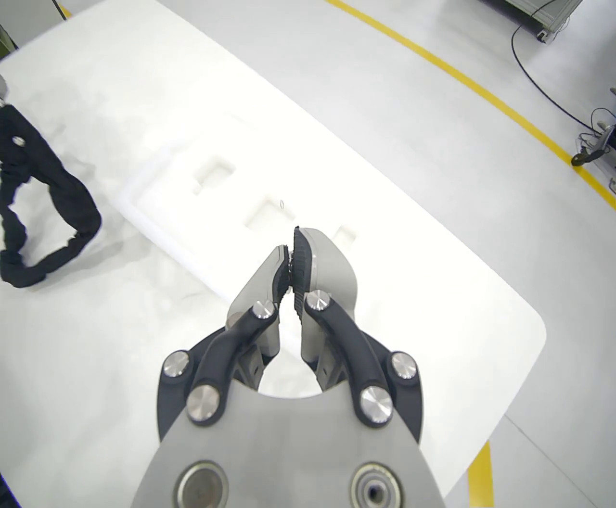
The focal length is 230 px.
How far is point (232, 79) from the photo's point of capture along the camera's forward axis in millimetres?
376

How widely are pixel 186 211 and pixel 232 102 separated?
0.21 m

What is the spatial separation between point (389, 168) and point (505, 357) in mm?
992

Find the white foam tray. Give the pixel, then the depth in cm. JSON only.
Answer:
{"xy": [159, 191], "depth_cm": 27.1}

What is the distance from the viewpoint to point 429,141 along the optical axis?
116.1 cm

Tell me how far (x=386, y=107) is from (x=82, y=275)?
1437 millimetres

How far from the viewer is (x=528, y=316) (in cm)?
27.7

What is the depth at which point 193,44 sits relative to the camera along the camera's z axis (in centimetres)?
40.1

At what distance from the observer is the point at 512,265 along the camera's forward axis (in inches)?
38.01

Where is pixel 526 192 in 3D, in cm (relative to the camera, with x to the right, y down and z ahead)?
(117.0, -27.4, 109.4)

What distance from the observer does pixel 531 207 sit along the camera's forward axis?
106.7 cm

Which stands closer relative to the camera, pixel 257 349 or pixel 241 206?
pixel 257 349

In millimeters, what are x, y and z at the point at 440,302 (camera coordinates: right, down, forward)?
(175, 71, 278)

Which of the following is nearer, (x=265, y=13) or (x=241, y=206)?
(x=241, y=206)

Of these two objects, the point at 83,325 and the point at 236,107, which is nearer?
the point at 83,325

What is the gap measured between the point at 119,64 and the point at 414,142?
121.1 centimetres

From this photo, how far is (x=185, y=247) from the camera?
0.25 m

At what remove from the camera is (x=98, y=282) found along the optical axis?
0.27m
